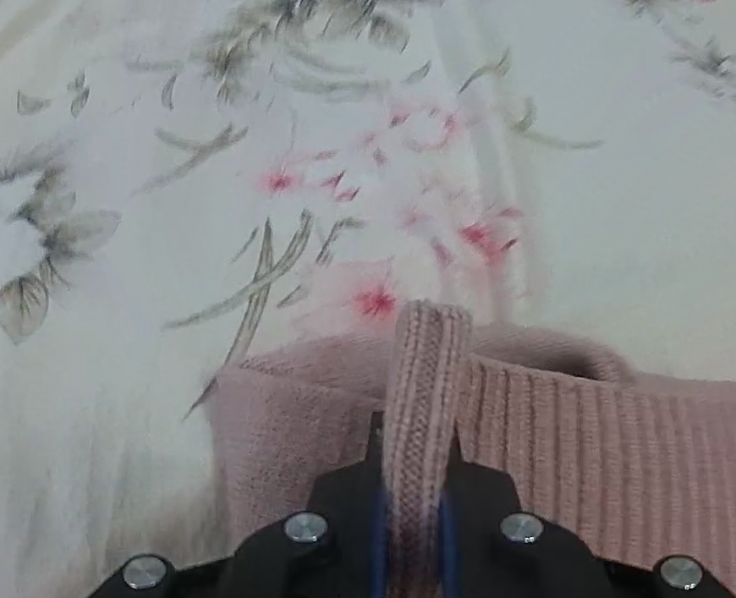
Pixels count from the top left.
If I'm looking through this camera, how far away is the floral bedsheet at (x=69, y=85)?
approximately 26.5 centimeters

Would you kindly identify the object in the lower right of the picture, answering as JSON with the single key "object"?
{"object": "pink ribbed knit garment"}

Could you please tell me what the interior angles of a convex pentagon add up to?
They add up to 540 degrees.

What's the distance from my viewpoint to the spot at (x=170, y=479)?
approximately 15.6 centimeters

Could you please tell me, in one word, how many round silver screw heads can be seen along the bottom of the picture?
Four

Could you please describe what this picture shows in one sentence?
A black gripper holds a fold of a dusty pink knitted garment that lies on a pale fabric printed with pink flowers and grey-green leaves.

